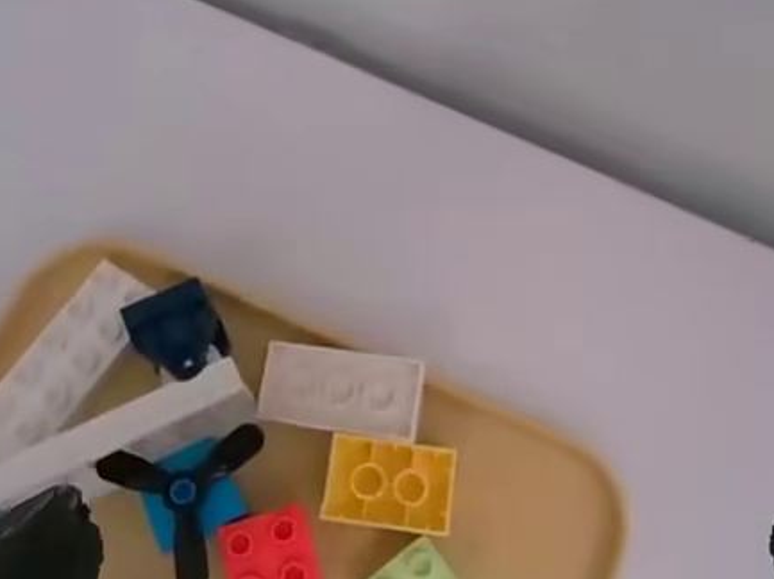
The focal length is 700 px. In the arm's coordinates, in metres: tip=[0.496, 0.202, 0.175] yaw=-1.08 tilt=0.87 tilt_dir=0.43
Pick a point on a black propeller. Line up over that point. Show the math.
Black propeller: pixel (186, 483)
Going straight down, the gripper lands at: (396, 560)
Gap right in the picture ≈ -0.078 m
Gap up in the picture ≈ 0.027 m
Picture right, in the arm's axes = (cos(yaw), sin(yaw)) = (cos(-1.08), sin(-1.08)) = (0.471, -0.882)
Picture up, in the arm's axes = (-sin(yaw), cos(yaw)) = (0.882, 0.471)
Move = gap right × picture right + gap up × picture up = -0.078 × (0.471, -0.882) + 0.027 × (0.882, 0.471) = (-0.013, 0.082) m
New position = tip + move = (0.496, 0.202) + (-0.013, 0.082) = (0.483, 0.284) m
Length of the move = √((-0.013)² + 0.082²) = 0.083 m
Already lined up (within 0.02 m)? 0.083 ≥ 0.02, so no
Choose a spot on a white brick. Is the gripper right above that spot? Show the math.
White brick: pixel (344, 390)
Going straight down, the gripper lands at: (396, 560)
Gap right in the picture ≈ -0.021 m
Gap up in the picture ≈ 0.065 m
Picture right, in the arm's axes = (cos(yaw), sin(yaw)) = (cos(-1.08), sin(-1.08)) = (0.471, -0.882)
Picture up, in the arm's axes = (-sin(yaw), cos(yaw)) = (0.882, 0.471)
Move = gap right × picture right + gap up × picture up = -0.021 × (0.471, -0.882) + 0.065 × (0.882, 0.471) = (0.047, 0.049) m
New position = tip + move = (0.496, 0.202) + (0.047, 0.049) = (0.543, 0.251) m
Length of the move = √(0.047² + 0.049²) = 0.068 m
Lined up (within 0.02 m)? 0.068 ≥ 0.02, so no
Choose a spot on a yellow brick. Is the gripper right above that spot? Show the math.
Yellow brick: pixel (392, 483)
Going straight down, the gripper lands at: (396, 560)
Gap right in the picture ≈ -0.001 m
Gap up in the picture ≈ 0.028 m
Picture right, in the arm's axes = (cos(yaw), sin(yaw)) = (cos(-1.08), sin(-1.08)) = (0.471, -0.882)
Picture up, in the arm's axes = (-sin(yaw), cos(yaw)) = (0.882, 0.471)
Move = gap right × picture right + gap up × picture up = -0.001 × (0.471, -0.882) + 0.028 × (0.882, 0.471) = (0.024, 0.014) m
New position = tip + move = (0.496, 0.202) + (0.024, 0.014) = (0.520, 0.216) m
Length of the move = √(0.024² + 0.014²) = 0.028 m
Lined up (within 0.02 m)? 0.028 ≥ 0.02, so no
